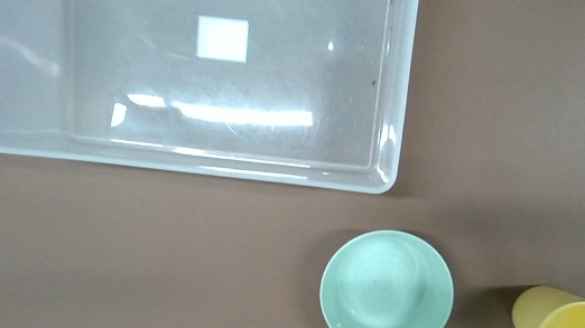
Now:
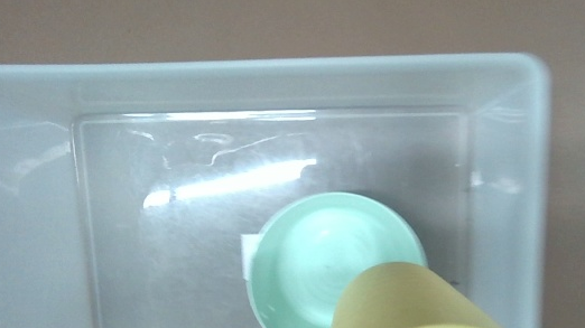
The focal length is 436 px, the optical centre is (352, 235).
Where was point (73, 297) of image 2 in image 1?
[49, 46]
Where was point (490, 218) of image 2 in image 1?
[402, 17]
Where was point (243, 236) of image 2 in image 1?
[201, 20]
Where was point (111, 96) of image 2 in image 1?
out of view
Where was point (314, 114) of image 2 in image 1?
out of view
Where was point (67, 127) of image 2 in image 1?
out of view
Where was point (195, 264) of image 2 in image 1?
[157, 40]
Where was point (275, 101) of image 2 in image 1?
out of view
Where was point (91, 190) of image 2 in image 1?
out of view
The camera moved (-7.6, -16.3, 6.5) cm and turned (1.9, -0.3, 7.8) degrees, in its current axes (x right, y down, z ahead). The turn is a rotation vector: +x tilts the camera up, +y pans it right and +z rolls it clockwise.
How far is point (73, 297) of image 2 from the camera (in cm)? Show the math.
Same point in image 1: (49, 46)
Lens distortion: small
Without the rotation = (49, 46) rotated by (-1.9, 0.3, -7.8) degrees = (35, 105)
Parallax in y = 105 − 297 = -192 px
Pixels from centre = 105 − 235 = -130 px
Depth = (focal length × move down − pixels from centre × move ahead) / parallax = (436 × (-16.3) − (-130) × 6.5) / (-192) = (-7106.8 − (-845)) / (-192) = -6261.8 / (-192) = 32.6 cm
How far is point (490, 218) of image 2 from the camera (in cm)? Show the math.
Same point in image 1: (402, 17)
Lens distortion: small
Without the rotation = (402, 17) rotated by (-1.9, 0.3, -7.8) degrees = (375, 30)
Parallax in y = 30 − 218 = -188 px
Pixels from centre = 30 − 235 = -205 px
Depth = (focal length × move down − pixels from centre × move ahead) / parallax = (436 × (-16.3) − (-205) × 6.5) / (-188) = (-7106.8 − (-1332.5)) / (-188) = -5774.3 / (-188) = 30.7 cm
